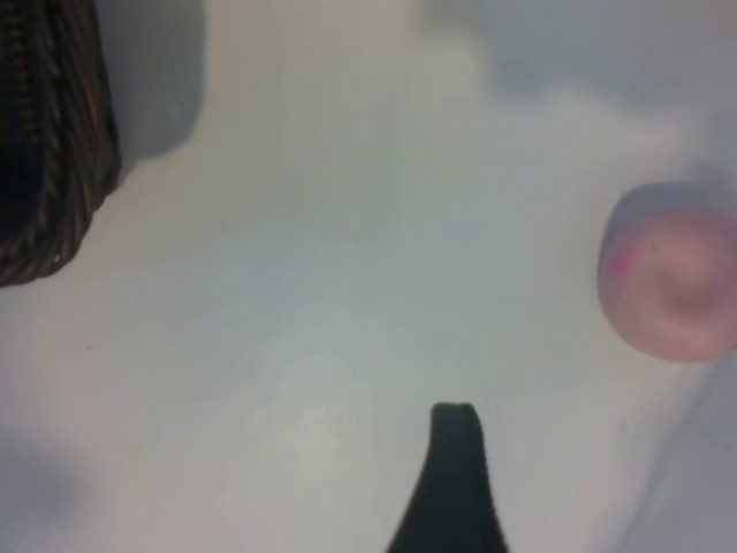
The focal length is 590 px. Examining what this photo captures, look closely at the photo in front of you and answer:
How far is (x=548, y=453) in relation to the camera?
0.747ft

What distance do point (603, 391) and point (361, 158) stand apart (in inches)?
5.05

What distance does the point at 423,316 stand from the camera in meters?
0.229

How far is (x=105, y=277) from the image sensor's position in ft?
0.775

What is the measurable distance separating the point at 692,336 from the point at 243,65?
0.188 meters

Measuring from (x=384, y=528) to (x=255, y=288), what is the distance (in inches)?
4.19

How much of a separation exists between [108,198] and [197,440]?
0.335ft

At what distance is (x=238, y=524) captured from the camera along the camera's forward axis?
0.774ft

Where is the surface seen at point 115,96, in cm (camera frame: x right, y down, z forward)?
(-10.0, -6.5, 23.2)

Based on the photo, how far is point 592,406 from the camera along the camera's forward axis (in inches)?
8.91

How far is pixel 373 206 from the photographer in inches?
8.98

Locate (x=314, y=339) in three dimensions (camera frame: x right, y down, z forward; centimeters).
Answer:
(-2.3, 3.0, 23.2)

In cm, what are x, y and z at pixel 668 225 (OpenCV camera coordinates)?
(10.1, -1.3, 20.4)

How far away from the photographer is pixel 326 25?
0.227m

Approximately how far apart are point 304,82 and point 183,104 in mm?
48

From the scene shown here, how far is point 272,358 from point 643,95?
0.567 feet

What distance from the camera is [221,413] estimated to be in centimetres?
23.5

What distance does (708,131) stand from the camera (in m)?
0.221
